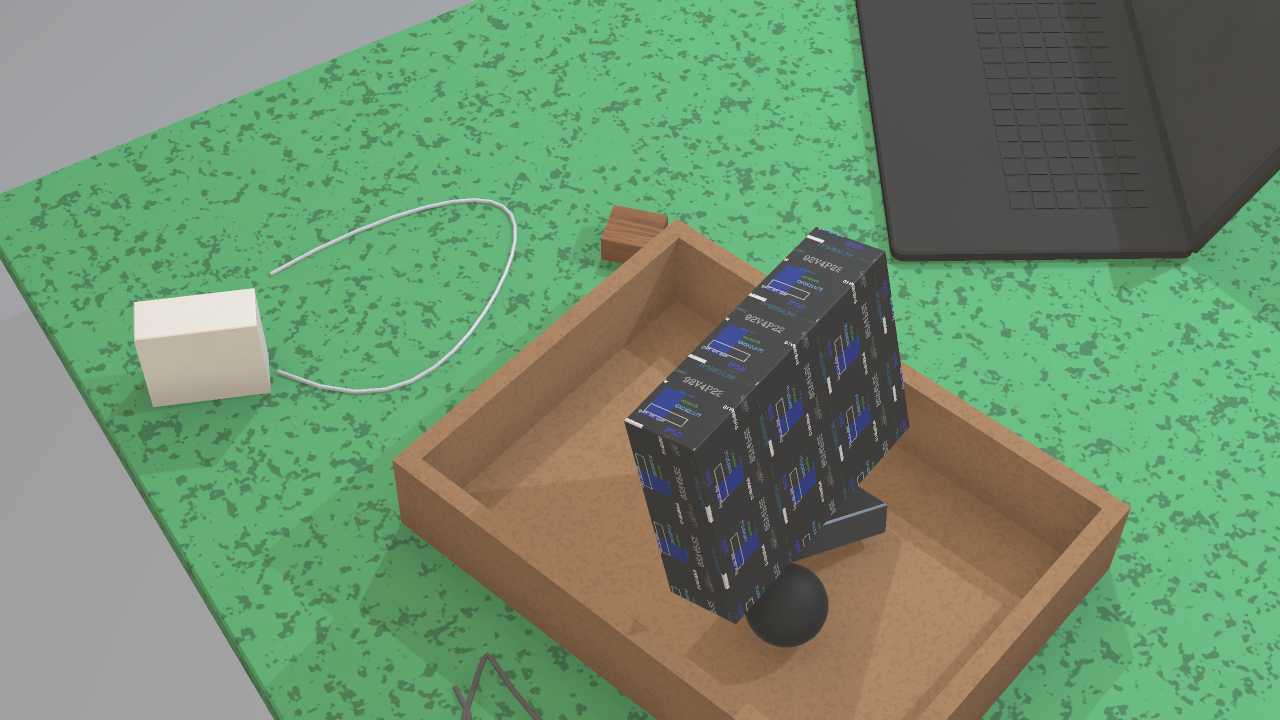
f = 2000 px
Q: Please tell me the depth of the box at pixel (771, 422) as seen from the camera. Use a full sentence.
A: The box at pixel (771, 422) has a depth from the camera of 125 centimetres.
Q: Tell me the width of the ball in the real world. Use a full sentence.
A: The ball is roughly 5 centimetres across.
Q: For a two-finger grasp, how wide is the box at pixel (771, 422)? Use a full sentence.
A: Side to side, the width of the box at pixel (771, 422) is about 23 centimetres.
Q: Looking at this photo, what's the depth of the ball? Use a full sentence.
A: The camera is separated from the ball by 132 centimetres.
